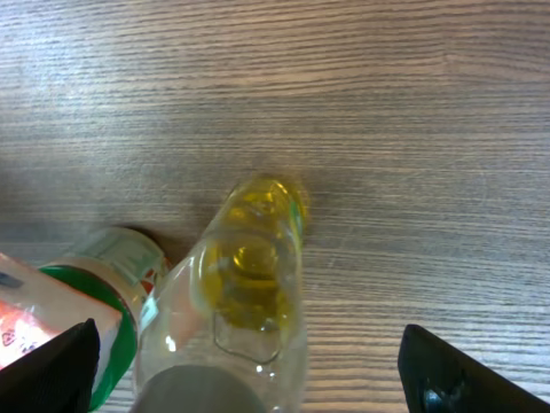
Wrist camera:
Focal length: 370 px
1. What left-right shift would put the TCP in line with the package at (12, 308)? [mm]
For the package at (12, 308): 76 mm left.
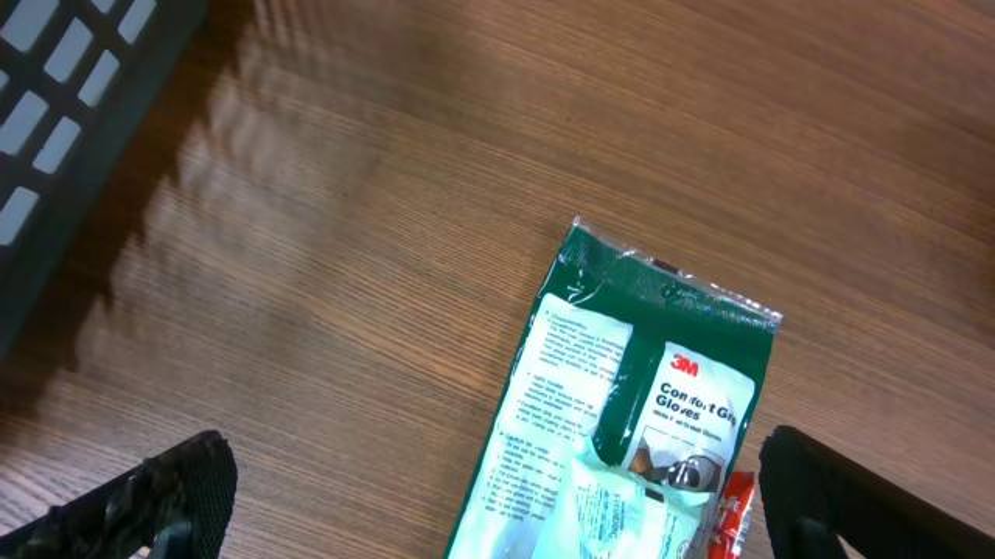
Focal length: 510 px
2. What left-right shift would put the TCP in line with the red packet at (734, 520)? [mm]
For the red packet at (734, 520): 119 mm right.
